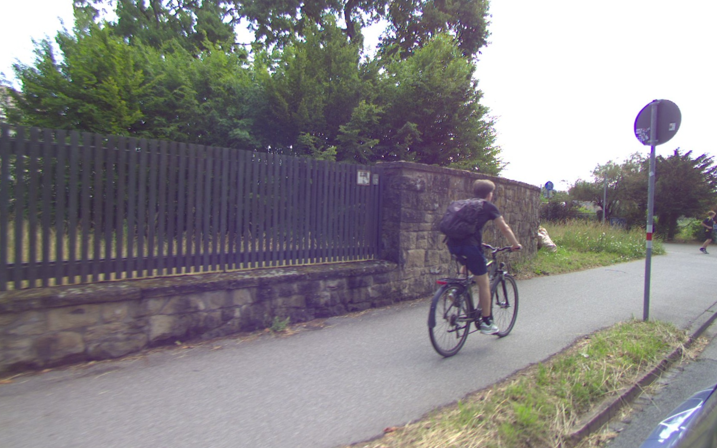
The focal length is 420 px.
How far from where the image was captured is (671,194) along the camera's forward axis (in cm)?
2370

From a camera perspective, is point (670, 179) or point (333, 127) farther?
point (670, 179)

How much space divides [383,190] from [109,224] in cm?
366

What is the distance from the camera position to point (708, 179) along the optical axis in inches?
934

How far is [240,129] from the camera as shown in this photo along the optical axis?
1381 centimetres

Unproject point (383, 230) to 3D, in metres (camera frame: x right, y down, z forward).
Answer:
(0.36, 0.09, 6.25)

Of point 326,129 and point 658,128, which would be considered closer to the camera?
point 658,128

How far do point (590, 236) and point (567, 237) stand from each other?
70 cm

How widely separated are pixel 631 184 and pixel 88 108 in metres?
27.0

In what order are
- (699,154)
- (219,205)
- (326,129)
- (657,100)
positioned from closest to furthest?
(219,205) → (657,100) → (326,129) → (699,154)

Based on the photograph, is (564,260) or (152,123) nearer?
(564,260)

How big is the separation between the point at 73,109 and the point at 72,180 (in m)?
13.8

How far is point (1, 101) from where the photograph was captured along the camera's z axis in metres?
15.8

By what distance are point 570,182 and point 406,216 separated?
24.6m

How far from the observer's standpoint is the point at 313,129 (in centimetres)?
1618

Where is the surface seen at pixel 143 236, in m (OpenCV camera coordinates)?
(-2.10, 0.12, 4.00)

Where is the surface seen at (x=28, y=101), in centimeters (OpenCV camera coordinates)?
(-1409, -501, 1708)

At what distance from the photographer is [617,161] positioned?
25.0m

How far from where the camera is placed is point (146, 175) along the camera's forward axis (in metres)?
3.95

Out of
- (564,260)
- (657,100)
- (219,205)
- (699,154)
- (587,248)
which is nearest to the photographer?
(219,205)

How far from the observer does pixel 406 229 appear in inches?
246

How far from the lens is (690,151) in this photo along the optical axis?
2327cm

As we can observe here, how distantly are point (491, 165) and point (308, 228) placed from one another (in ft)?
49.4
